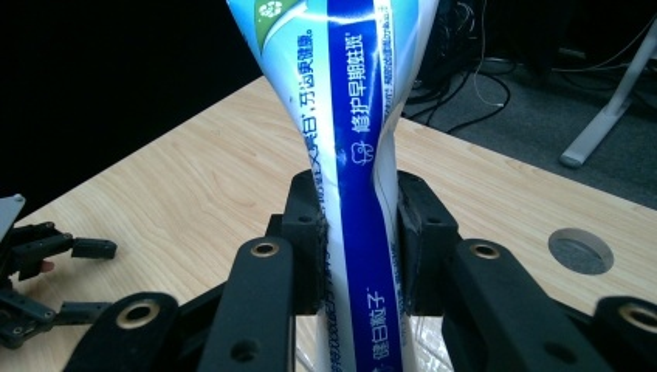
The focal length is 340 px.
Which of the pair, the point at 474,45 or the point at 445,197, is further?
the point at 474,45

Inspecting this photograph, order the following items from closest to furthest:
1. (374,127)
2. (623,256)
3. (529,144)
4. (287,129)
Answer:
(374,127) < (623,256) < (287,129) < (529,144)

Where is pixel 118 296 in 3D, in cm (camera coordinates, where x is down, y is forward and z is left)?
(11.4, 34.4, 21.5)

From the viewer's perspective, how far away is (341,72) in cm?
7.5

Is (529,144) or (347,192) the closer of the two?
(347,192)

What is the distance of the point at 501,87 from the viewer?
1.608m

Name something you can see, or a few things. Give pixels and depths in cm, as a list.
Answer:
- tube (352, 117): 7.6 cm

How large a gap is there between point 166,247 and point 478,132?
1352 millimetres

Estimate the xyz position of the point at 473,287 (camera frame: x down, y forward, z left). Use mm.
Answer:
(19, 63, -27)

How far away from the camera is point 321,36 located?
0.245ft

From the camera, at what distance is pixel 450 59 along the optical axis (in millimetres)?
1625

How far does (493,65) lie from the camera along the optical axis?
1.750m

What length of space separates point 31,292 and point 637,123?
6.017 feet

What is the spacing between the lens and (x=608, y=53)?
4.996 ft

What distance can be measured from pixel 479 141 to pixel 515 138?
13.9 cm

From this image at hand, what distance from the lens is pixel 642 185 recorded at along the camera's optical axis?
3.641 ft

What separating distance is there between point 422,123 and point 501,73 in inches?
22.12

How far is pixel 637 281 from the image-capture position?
276mm
